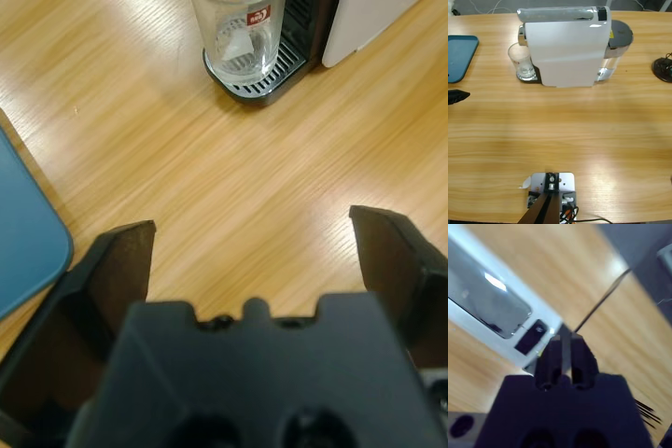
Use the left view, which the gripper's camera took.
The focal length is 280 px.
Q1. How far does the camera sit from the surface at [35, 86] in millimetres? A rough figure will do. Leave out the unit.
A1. 319

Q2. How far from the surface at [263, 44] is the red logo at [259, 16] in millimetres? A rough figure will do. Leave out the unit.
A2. 32

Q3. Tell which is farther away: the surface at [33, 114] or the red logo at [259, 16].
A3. surface at [33, 114]

